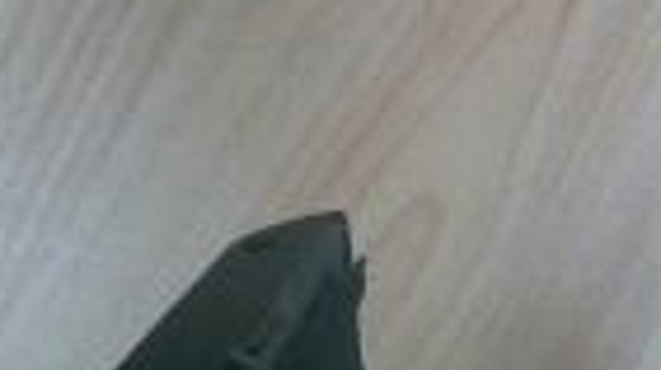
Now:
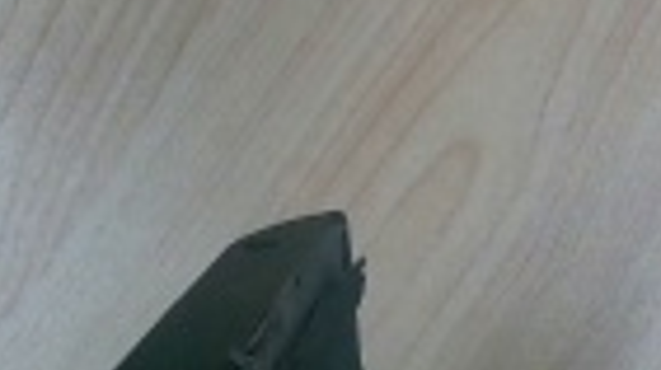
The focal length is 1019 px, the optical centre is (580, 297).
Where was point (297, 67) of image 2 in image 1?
[252, 123]
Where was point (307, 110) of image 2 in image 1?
[262, 167]
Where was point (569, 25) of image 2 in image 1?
[537, 73]
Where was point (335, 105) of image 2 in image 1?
[291, 162]
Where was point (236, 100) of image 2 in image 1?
[189, 159]
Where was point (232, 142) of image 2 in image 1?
[184, 203]
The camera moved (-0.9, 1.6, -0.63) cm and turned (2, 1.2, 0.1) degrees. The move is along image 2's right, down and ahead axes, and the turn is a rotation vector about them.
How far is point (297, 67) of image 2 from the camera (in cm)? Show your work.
Same point in image 1: (252, 123)
Lens distortion: small
Corrected for the turn = (252, 123) rotated by (-2, -1.2, -0.1) degrees = (230, 159)
Shift in y = 159 - 67 = 92 px
Pixels from centre = 159 - 297 = -138 px
Depth = (focal length * move down - pixels from centre * move ahead) / shift = (1019 * 1.6 - (-138) * (-0.63)) / 92 = (1630.4 - 86.94) / 92 = 1543.46 / 92 = 16.8 cm
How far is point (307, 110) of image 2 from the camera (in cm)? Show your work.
Same point in image 1: (262, 167)
Lens distortion: small
Corrected for the turn = (262, 167) rotated by (-2, -1.2, -0.1) degrees = (239, 203)
Shift in y = 203 - 110 = 93 px
Pixels from centre = 203 - 297 = -94 px
Depth = (focal length * move down - pixels from centre * move ahead) / shift = (1019 * 1.6 - (-94) * (-0.63)) / 93 = (1630.4 - 59.22) / 93 = 1571.18 / 93 = 16.9 cm
